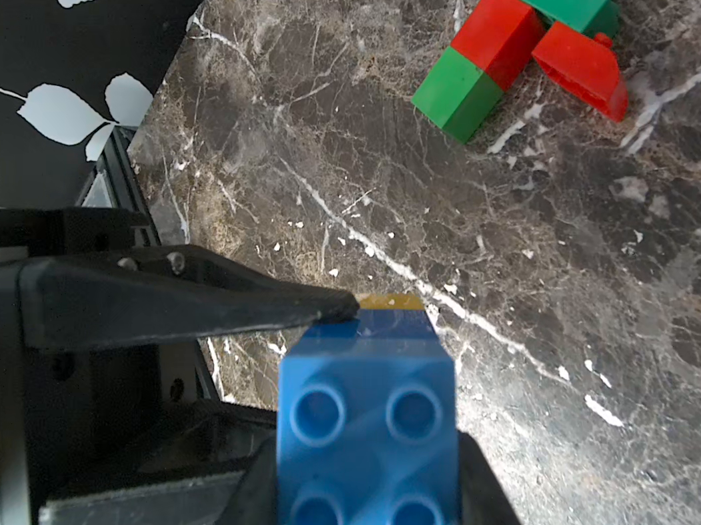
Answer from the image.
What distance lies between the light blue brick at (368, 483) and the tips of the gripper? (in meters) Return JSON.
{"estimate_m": 0.02}
